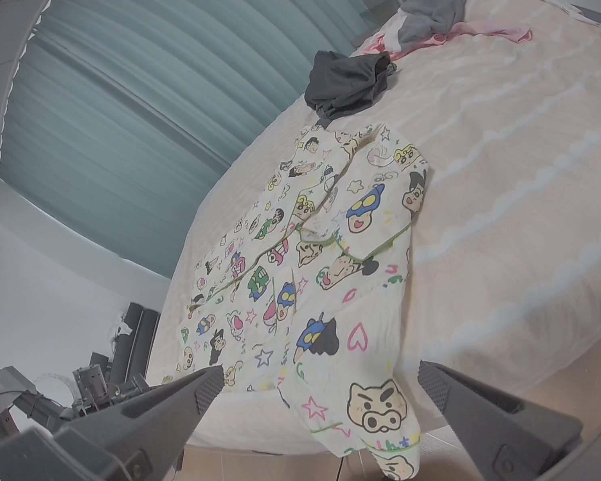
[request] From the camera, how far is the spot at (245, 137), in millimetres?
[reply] 1513 mm
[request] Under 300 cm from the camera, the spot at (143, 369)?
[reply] yes
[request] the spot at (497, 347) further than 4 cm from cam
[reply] yes
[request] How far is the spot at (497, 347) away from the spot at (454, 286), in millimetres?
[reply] 57 mm
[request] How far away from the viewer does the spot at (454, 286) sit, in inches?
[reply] 5.3 in
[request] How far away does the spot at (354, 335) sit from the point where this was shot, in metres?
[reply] 0.152 m
